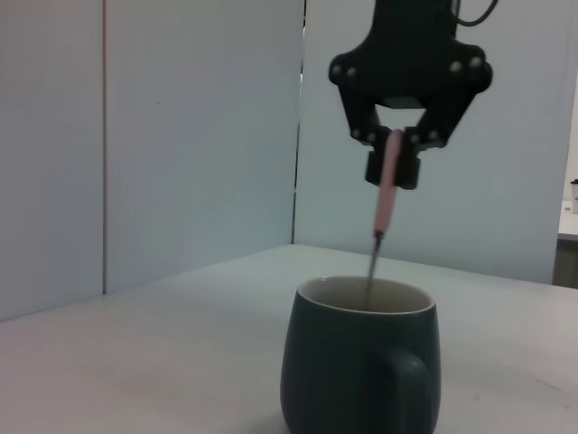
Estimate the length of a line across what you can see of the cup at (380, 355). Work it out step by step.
Actual size ≈ 8.4 cm
Edge pixels: (284, 355), (439, 355)
Size in the image = 439 - 284 = 155 px
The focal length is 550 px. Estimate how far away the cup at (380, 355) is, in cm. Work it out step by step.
Distance = focal length * actual size / size in the image = 550 * 8.4 / 155 = 29.8 cm
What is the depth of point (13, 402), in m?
0.36
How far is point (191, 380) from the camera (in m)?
0.41
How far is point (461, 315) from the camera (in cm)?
59.6
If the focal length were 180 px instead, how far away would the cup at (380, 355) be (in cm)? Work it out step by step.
Distance = focal length * actual size / size in the image = 180 * 8.4 / 155 = 9.8 cm
